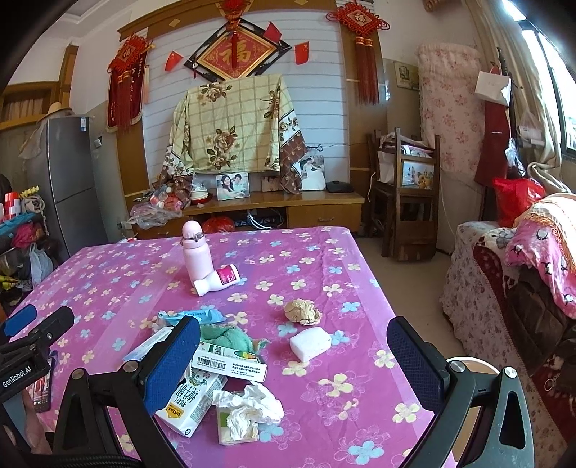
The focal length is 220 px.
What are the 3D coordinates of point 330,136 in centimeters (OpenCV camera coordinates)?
(31.9, -94.8, 157.0)

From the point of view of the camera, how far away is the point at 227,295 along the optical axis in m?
0.502

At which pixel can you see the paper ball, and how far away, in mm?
[301, 311], 393 mm

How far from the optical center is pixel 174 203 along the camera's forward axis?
142.9cm

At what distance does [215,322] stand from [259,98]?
1.566 m

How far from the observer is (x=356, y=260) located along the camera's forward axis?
62.4 centimetres

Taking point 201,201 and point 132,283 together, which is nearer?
point 132,283

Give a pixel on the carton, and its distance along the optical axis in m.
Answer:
[187,403], 0.223 m

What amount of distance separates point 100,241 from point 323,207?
1971 mm

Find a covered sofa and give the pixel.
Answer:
[511,274]

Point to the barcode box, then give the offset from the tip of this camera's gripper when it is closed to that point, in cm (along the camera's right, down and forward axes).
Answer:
[230,362], offset (-8.1, 10.8, 13.9)

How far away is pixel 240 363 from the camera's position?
27.1 centimetres

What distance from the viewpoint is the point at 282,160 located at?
1415mm

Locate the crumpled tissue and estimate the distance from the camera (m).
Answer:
[248,407], 0.215 m

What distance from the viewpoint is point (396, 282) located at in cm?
122.8

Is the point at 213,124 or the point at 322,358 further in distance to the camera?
the point at 213,124

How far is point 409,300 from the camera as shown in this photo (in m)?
1.073

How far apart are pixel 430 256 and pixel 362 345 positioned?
1.387 meters

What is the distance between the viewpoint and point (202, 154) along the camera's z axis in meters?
1.496

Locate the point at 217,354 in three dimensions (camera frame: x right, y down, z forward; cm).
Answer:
(-9.8, 13.4, 27.0)

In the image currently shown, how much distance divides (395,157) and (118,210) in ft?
8.083

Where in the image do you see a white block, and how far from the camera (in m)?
(310,344), 0.330 m
